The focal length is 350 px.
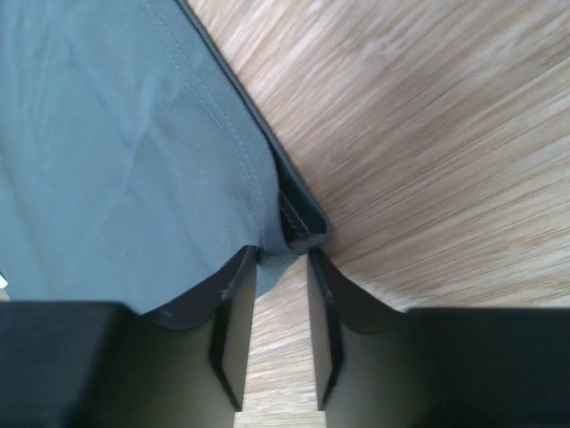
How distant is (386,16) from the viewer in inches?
4.15

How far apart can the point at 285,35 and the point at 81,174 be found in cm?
19.9

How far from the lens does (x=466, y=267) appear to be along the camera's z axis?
116 mm

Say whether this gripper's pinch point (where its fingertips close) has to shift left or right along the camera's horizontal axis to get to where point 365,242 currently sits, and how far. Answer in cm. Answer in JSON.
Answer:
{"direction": "right", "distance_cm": 3.4}

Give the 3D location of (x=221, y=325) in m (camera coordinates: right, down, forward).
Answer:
(-0.014, 0.023, 0.072)

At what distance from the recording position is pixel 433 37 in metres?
0.10

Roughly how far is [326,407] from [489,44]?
0.10m

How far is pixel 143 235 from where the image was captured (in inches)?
8.97

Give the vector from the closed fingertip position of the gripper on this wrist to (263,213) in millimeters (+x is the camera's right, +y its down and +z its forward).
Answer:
(-7, -18, 4)

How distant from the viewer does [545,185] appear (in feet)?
0.32

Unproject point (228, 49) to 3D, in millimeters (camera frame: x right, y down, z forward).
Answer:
(-24, -68, 143)

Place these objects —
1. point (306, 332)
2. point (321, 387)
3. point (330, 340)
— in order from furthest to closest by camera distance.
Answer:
1. point (306, 332)
2. point (321, 387)
3. point (330, 340)

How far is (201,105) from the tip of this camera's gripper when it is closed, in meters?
0.08

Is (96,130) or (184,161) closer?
(184,161)

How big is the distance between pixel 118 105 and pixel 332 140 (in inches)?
5.34

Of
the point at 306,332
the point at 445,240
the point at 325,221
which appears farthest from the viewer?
the point at 306,332

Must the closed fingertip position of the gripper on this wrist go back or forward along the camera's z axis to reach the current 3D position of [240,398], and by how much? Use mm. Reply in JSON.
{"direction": "back", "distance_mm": 49}

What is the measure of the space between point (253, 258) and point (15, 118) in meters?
0.28

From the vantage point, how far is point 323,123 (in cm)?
12.9

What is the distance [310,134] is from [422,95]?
4.3cm

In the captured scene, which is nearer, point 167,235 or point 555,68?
point 555,68

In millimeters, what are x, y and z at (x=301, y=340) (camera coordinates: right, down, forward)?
(8, 63, 175)

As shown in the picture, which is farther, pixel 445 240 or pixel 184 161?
pixel 184 161

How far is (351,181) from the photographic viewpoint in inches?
5.14

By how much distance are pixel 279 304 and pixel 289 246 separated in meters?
0.04

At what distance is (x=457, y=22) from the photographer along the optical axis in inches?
3.78

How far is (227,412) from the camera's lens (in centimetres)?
8.5
